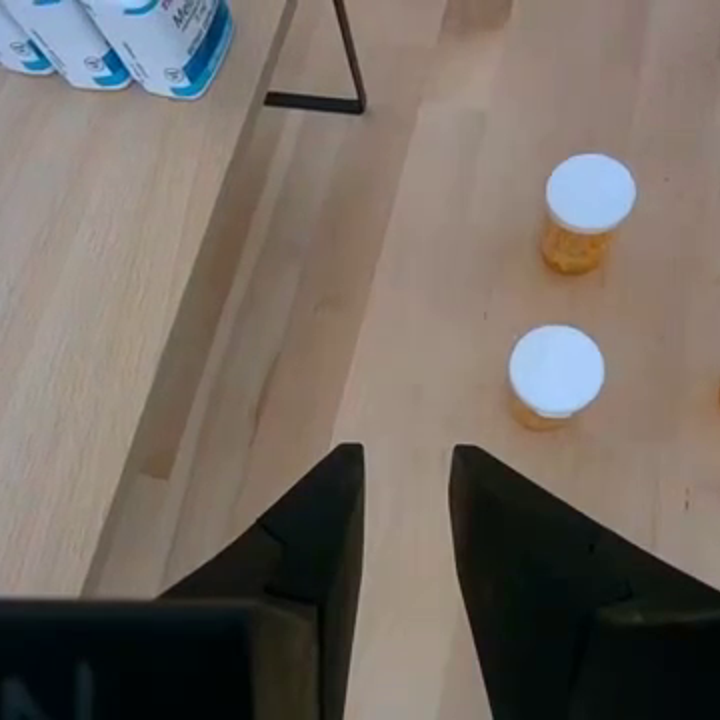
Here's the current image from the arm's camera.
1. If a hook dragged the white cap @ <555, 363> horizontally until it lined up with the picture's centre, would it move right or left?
Left.
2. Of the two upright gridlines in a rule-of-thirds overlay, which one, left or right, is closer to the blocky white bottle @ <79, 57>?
Left.
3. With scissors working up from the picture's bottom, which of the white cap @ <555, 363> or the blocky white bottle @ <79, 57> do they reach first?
The white cap.
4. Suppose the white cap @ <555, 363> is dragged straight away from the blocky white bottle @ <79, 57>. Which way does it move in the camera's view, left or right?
Right.
